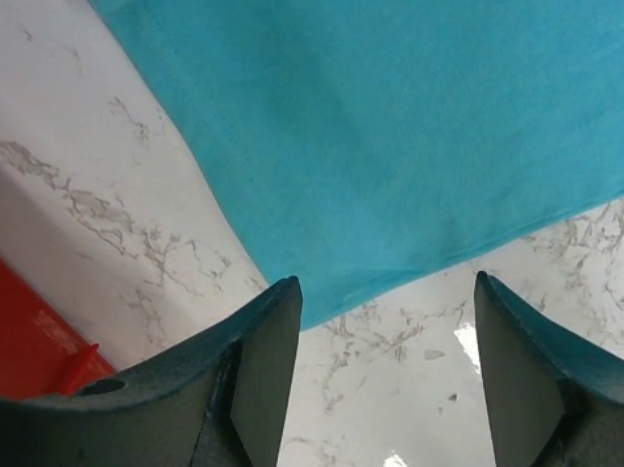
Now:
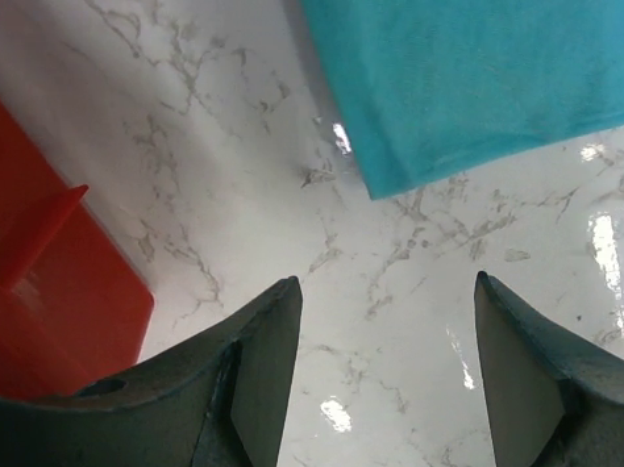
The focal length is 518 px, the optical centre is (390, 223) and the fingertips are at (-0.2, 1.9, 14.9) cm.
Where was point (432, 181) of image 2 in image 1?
[345, 311]
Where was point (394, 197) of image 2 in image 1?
[323, 324]
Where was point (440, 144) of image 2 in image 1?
[346, 284]
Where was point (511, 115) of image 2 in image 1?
[393, 258]
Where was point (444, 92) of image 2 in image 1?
[338, 250]
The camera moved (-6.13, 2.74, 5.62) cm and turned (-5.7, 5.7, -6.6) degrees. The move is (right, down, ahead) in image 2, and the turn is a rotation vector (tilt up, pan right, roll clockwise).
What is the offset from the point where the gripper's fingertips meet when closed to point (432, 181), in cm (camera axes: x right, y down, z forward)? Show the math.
In image 1: (345, 311)
Lens distortion: small
With the camera's turn undone = (345, 311) rotated by (5.7, -5.7, 6.6) degrees = (286, 251)
Parallax in x = 286 − 432 = -146 px
Pixels from centre = 286 − 390 = -104 px
Depth = (focal length × move right − pixels from centre × move ahead) / parallax = (518 × (-6.13) − (-104) × 5.62) / (-146) = (-3175.34 − (-584.48)) / (-146) = -2590.86 / (-146) = 17.7 cm
Right of the camera = (x − centre x) × depth / focal length = (432 − 390) × 17.7 / 518 = 1.4 cm
Down from the camera = (y − centre y) × depth / focal length = (181 − 223) × 17.7 / 518 = -1.4 cm
From the fingertips = (right, down, depth) − fingertips = (1.4, -1.4, 17.7) − (-0.2, 1.9, 14.9) = (1.6, -3.3, 2.8) cm
Between the fingers? no
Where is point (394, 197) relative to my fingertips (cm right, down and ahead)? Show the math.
In image 1: (323, 324)
Lens distortion: small
With the camera's turn undone = (323, 324) rotated by (5.7, -5.7, 6.6) degrees = (263, 261)
Parallax in x = 263 − 394 = -131 px
Pixels from centre = 263 − 390 = -127 px
Depth = (focal length × move right − pixels from centre × move ahead) / parallax = (518 × (-6.13) − (-127) × 5.62) / (-131) = (-3175.34 − (-713.74)) / (-131) = -2461.6 / (-131) = 18.8 cm
Right of the camera = (x − centre x) × depth / focal length = (394 − 390) × 18.8 / 518 = 0.1 cm
Down from the camera = (y − centre y) × depth / focal length = (197 − 223) × 18.8 / 518 = -0.9 cm
From the fingertips = (right, down, depth) − fingertips = (0.1, -0.9, 18.8) − (-0.2, 1.9, 14.9) = (0.3, -2.8, 3.9) cm
Between the fingers? no
